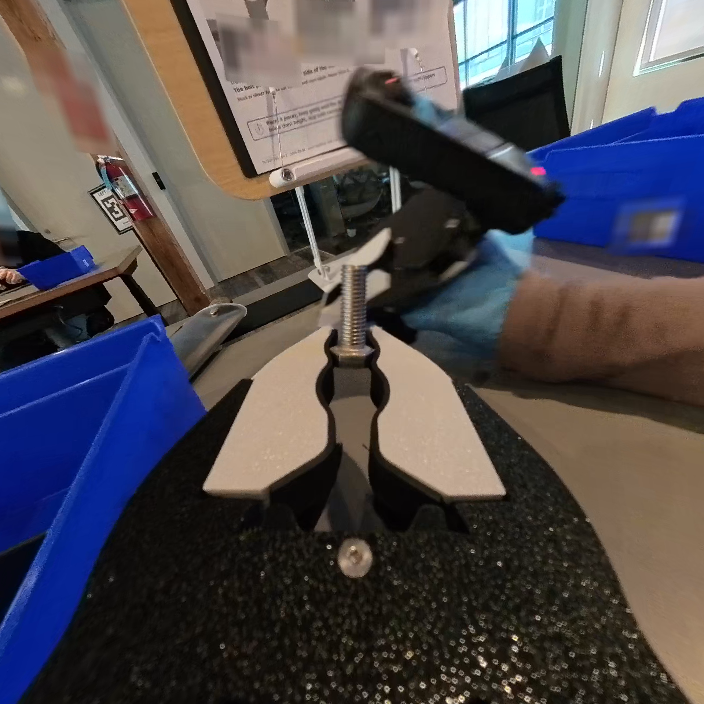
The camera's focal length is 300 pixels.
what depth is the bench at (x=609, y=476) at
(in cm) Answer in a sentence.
The estimated depth of the bench at (x=609, y=476) from the camera is 14.9 centimetres.

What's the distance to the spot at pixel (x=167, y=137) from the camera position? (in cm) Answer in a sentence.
The spot at pixel (x=167, y=137) appears at a camera distance of 285.3 centimetres.

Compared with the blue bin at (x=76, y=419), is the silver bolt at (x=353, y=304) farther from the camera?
No.

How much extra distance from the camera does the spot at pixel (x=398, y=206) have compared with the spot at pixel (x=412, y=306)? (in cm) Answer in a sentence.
In this image, the spot at pixel (x=398, y=206) is behind the spot at pixel (x=412, y=306) by roughly 24.4 centimetres.

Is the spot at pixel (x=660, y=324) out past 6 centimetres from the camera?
Yes.

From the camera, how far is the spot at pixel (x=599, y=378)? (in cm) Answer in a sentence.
In this image, the depth of the spot at pixel (x=599, y=378) is roughly 18.2 centimetres.

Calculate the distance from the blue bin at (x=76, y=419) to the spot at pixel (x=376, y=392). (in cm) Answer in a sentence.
The distance of the blue bin at (x=76, y=419) from the spot at pixel (x=376, y=392) is about 24.9 centimetres.

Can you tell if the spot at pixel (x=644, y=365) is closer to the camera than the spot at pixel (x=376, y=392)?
No.

